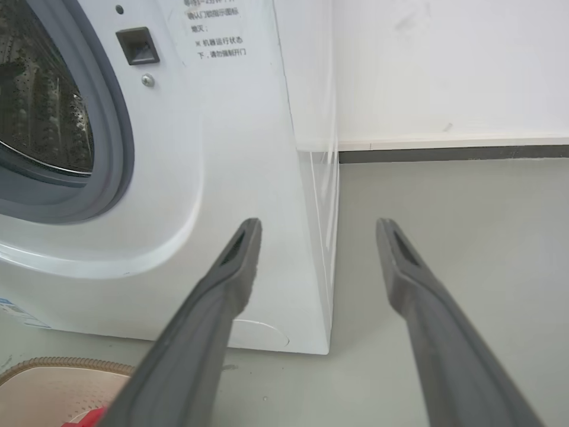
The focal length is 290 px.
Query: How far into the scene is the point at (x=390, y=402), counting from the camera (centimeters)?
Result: 42.3
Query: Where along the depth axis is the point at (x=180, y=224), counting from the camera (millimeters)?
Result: 313
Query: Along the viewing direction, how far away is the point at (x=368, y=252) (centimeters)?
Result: 63.6
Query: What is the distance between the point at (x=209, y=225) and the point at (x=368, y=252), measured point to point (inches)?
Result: 17.3
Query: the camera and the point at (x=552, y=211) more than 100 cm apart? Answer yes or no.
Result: no
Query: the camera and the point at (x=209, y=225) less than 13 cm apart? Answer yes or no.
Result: no
